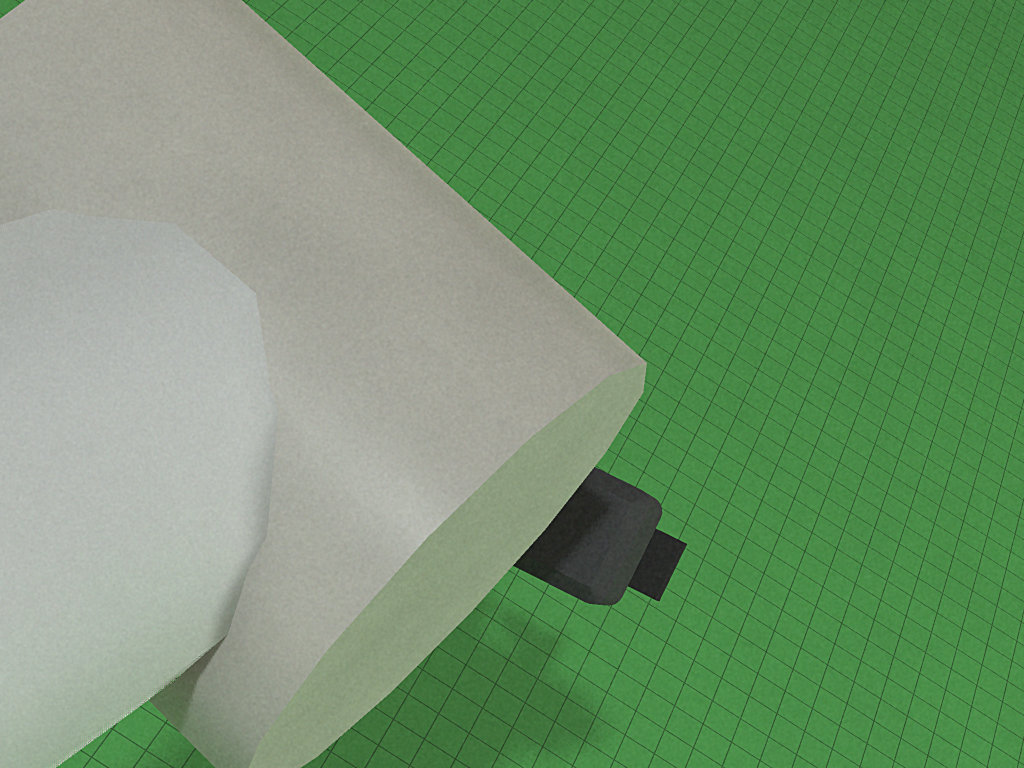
Find the depth of the surface at [303, 83].
(A) 100.1 cm
(B) 16.6 cm
(C) 30.2 cm
(D) 55.0 cm
=> (C) 30.2 cm
Estimate how far the surface at [307, 493] lies from the surface at [101, 752] in the physical scene.
(A) 164.5 cm
(B) 57.0 cm
(C) 279.5 cm
(D) 96.8 cm
=> (B) 57.0 cm
Need the farther of the surface at [101, 752] and the surface at [307, 493] from the camera.
(A) the surface at [101, 752]
(B) the surface at [307, 493]
=> (A) the surface at [101, 752]
What is the Euclidean distance between the surface at [922, 154] and the surface at [790, 733]?
(A) 58.3 cm
(B) 37.0 cm
(C) 14.9 cm
(D) 23.5 cm
=> (A) 58.3 cm
Would you say the surface at [922, 154] sits under 300 cm away from the camera?
(A) Yes
(B) No
=> (A) Yes
Depth to the surface at [790, 733], please.
(A) 62.2 cm
(B) 25.9 cm
(C) 96.5 cm
(D) 40.1 cm
=> (C) 96.5 cm
How far from the camera would you say the surface at [983, 602] is?
(A) 232.2 cm
(B) 109.6 cm
=> (B) 109.6 cm
